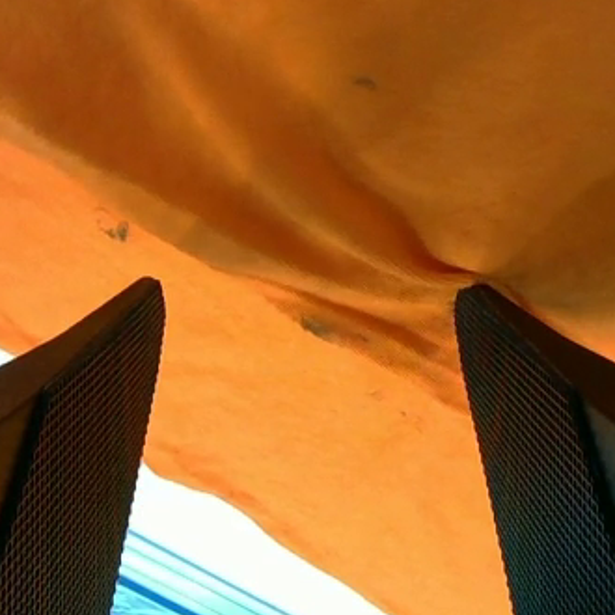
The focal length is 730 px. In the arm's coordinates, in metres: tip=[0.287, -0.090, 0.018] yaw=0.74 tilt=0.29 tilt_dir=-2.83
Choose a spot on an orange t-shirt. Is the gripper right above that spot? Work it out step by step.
Orange t-shirt: at (312, 43)
Going straight down, the gripper lands at: (312, 286)
Offset right in the picture ≈ -0.002 m
Offset up in the picture ≈ 0.054 m
Picture right, in the arm's axes = (cos(yaw), sin(yaw)) = (cos(0.74), sin(0.74)) = (0.738, 0.674)
Picture up, in the arm's axes = (-sin(yaw), cos(yaw)) = (-0.674, 0.738)
Move = offset right × picture right + offset up × picture up = -0.002 × (0.738, 0.674) + 0.054 × (-0.674, 0.738) = (-0.038, 0.039) m
New position = tip + move = (0.287, -0.090) + (-0.038, 0.039) = (0.249, -0.051) m
Length of the move = √((-0.038)² + 0.039²) = 0.054 m
Lined up (within 0.02 m)? 0.054 ≥ 0.02, so no
